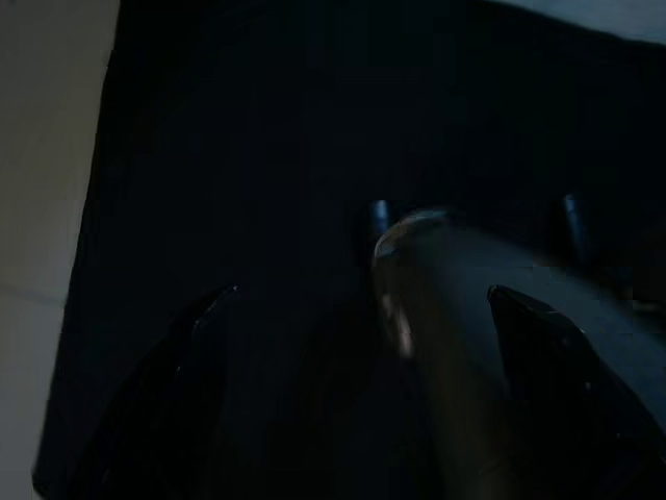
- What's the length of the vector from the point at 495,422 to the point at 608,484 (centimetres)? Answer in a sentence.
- As the crow flies, the point at 495,422 to the point at 608,484 is 3.8 centimeters.
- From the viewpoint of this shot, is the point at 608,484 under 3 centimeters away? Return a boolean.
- false
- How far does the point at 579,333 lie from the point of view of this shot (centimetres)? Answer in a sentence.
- The estimated depth of the point at 579,333 from the camera is 8.3 centimeters.
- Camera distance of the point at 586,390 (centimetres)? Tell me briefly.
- The point at 586,390 is at a depth of 7.2 centimeters.
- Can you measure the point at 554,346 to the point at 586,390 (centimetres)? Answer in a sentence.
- The direct distance between the point at 554,346 and the point at 586,390 works out to 1.1 centimeters.
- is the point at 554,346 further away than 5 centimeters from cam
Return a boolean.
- true
